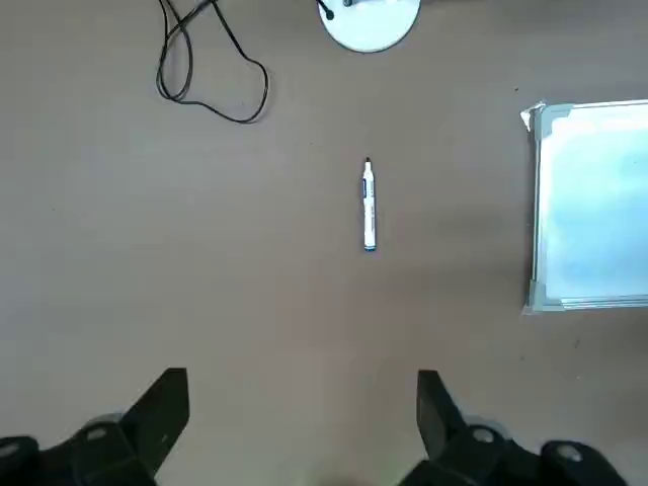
Does the spot at (52, 302) lie beyond 100 centimeters of the camera?
Answer:
nope
Which is further off, the spot at (617, 146) or the spot at (504, 430)?
Answer:
spot at (504, 430)
Farther one, the spot at (145, 120) or the spot at (170, 413)?
Answer:
spot at (145, 120)
What's the distance between the spot at (7, 266) and the spot at (617, 146), in cm? Just the number.
Answer:
93.7
Checking: how far is the spot at (7, 266) from my camera right now, in cm? Just the number.
Answer:
62.8
what's the real distance the spot at (170, 413) to the spot at (192, 294)
In cm, please. Just the number.
Answer:
52.0
Quick one: depth of the spot at (192, 294), in cm? Just the number.
Answer:
61.9
